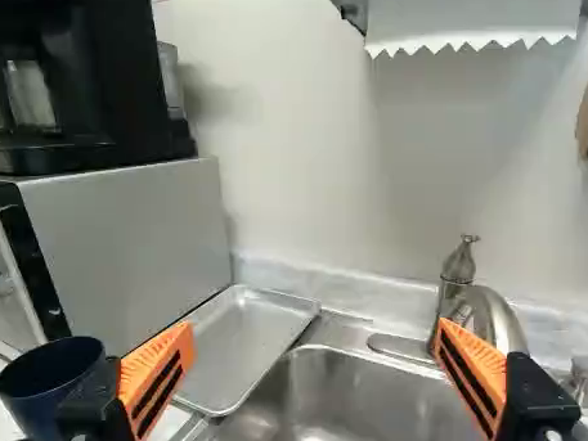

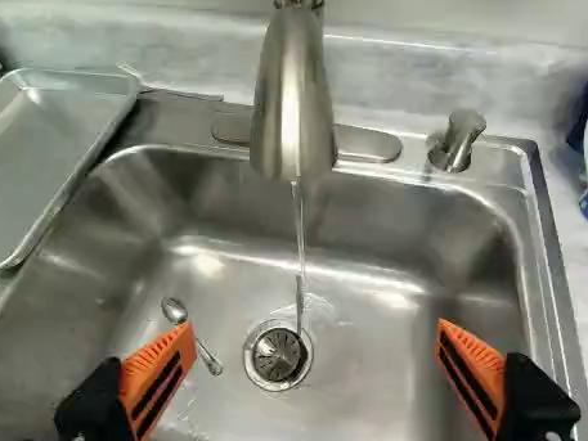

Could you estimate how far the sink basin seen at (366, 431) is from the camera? 40.7 cm
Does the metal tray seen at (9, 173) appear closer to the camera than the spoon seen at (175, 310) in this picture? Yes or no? yes
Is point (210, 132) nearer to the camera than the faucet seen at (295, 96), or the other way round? the faucet seen at (295, 96)
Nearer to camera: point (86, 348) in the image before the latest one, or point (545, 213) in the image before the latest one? point (86, 348) in the image before the latest one
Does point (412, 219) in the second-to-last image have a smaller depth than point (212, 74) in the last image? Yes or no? no
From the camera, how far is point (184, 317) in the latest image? 51.9 cm
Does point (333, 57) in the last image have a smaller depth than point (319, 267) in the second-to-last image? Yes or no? yes
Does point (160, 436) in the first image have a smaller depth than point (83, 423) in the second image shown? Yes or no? no
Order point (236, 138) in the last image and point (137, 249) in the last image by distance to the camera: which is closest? point (236, 138) in the last image
